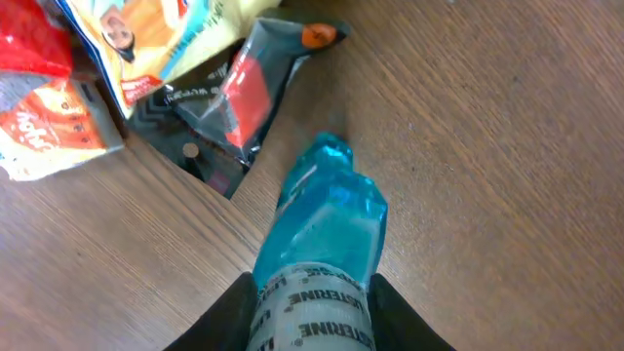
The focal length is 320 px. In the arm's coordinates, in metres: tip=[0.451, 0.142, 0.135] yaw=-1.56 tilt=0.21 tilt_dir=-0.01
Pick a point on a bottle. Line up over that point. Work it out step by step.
Bottle: pixel (327, 219)
Where the gripper would land: (308, 290)
Gap right in the picture ≈ 0.007 m
Gap up in the picture ≈ 0.013 m
Picture right, in the arm's axes = (cos(yaw), sin(yaw)) = (cos(-1.56), sin(-1.56)) = (0.011, -1.000)
Picture up, in the arm's axes = (-sin(yaw), cos(yaw)) = (1.000, 0.011)
Move = gap right × picture right + gap up × picture up = 0.007 × (0.011, -1.000) + 0.013 × (1.000, 0.011) = (0.013, -0.007) m
New position = tip + move = (0.451, 0.142) + (0.013, -0.007) = (0.464, 0.135) m
Length of the move = √(0.013² + (-0.007)²) = 0.015 m
Lined up already (within 0.02 m)? 0.015 < 0.02, so yes
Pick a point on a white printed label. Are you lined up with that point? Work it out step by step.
White printed label: pixel (314, 314)
Where the gripper would land: (308, 290)
Gap right in the picture ≈ 0.002 m
Gap up in the picture ≈ 0.006 m (measured parallel to the ground, though from here the point appears below the landing spot)
Picture right, in the arm's axes = (cos(yaw), sin(yaw)) = (cos(-1.56), sin(-1.56)) = (0.011, -1.000)
Picture up, in the arm's axes = (-sin(yaw), cos(yaw)) = (1.000, 0.011)
Move = gap right × picture right + gap up × picture up = 0.002 × (0.011, -1.000) + 0.006 × (1.000, 0.011) = (0.006, -0.002) m
New position = tip + move = (0.451, 0.142) + (0.006, -0.002) = (0.457, 0.140) m
Length of the move = √(0.006² + (-0.002)²) = 0.006 m
Lined up (within 0.02 m)? 0.006 < 0.02, so yes
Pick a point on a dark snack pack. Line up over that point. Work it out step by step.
Dark snack pack: pixel (244, 97)
Where the gripper would land: (308, 290)
Gap right in the picture ≈ -0.038 m
Gap up in the picture ≈ 0.057 m
Picture right, in the arm's axes = (cos(yaw), sin(yaw)) = (cos(-1.56), sin(-1.56)) = (0.011, -1.000)
Picture up, in the arm's axes = (-sin(yaw), cos(yaw)) = (1.000, 0.011)
Move = gap right × picture right + gap up × picture up = -0.038 × (0.011, -1.000) + 0.057 × (1.000, 0.011) = (0.057, 0.039) m
New position = tip + move = (0.451, 0.142) + (0.057, 0.039) = (0.508, 0.181) m
Length of the move = √(0.057² + 0.039²) = 0.069 m
Lined up already (within 0.02 m)? 0.069 ≥ 0.02, so no
